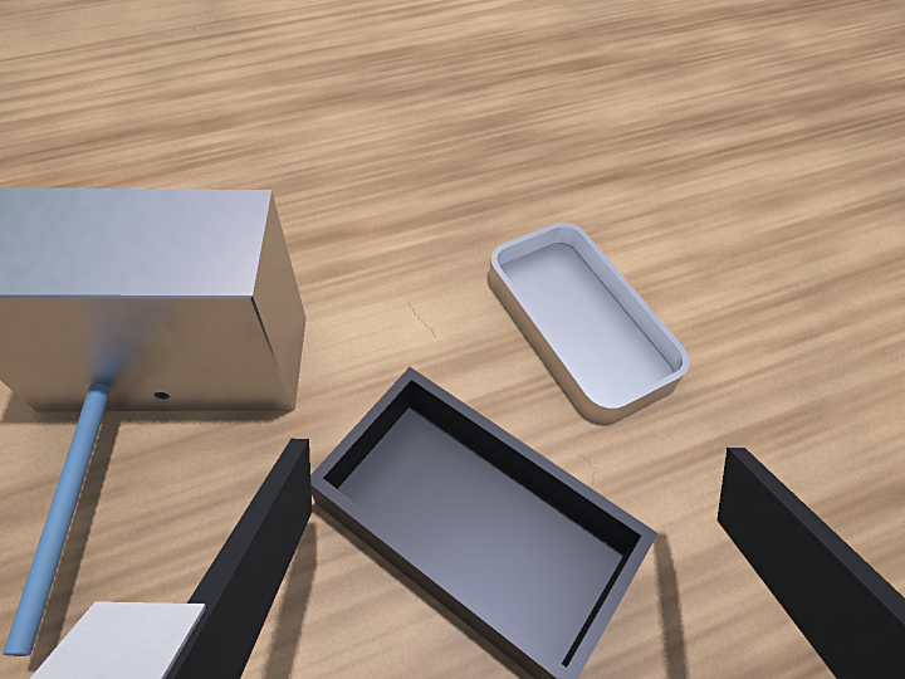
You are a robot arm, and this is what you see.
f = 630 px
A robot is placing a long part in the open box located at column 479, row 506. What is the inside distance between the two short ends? 6.9 centimeters.
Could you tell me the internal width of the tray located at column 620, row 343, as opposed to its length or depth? 3.1 centimeters.
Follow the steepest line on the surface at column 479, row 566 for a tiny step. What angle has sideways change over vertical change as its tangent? 90 deg.
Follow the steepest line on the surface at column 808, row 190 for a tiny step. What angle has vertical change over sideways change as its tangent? 0 deg.
